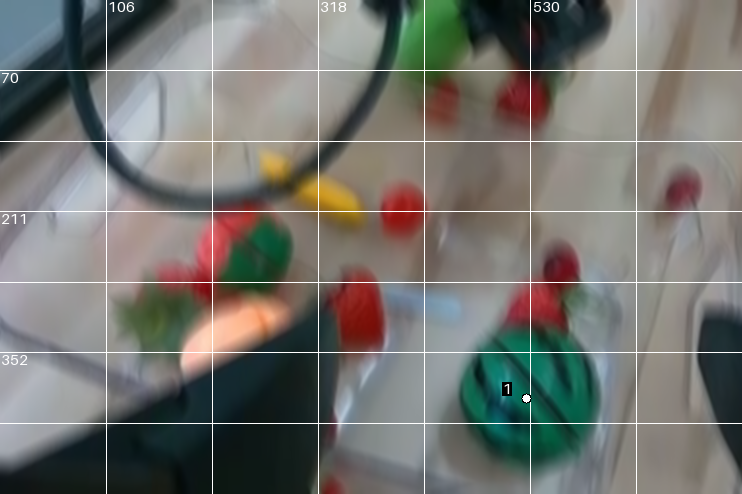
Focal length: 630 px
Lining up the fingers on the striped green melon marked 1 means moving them 14 mm right and 95 mm down.
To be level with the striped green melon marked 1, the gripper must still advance 116 mm.
